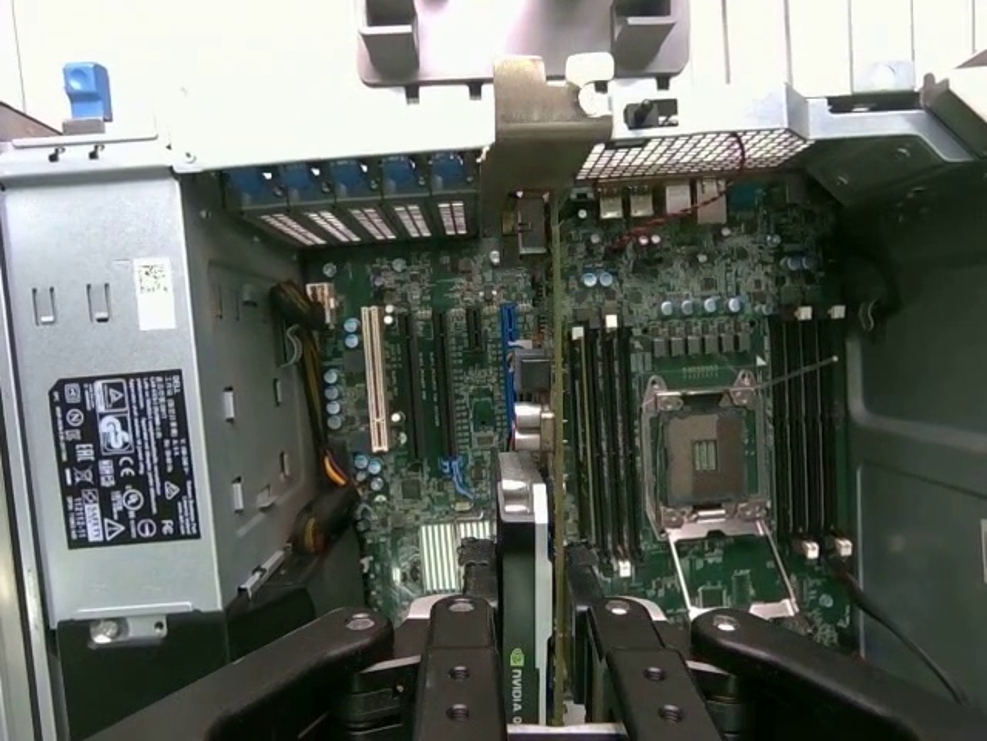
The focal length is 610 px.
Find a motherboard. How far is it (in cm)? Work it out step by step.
Pixel: (700, 377)
Edges: (329, 429), (843, 410)
Apparent size = sqrt((843 - 329)**2 + (429 - 410)**2) = 514 px
Actual size ~ 31.7 cm
Depth = focal length * actual size / apparent size = 610 * 31.7 / 514 = 37.6 cm
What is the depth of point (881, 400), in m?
0.35
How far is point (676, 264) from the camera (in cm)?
36.9
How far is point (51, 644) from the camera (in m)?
0.23
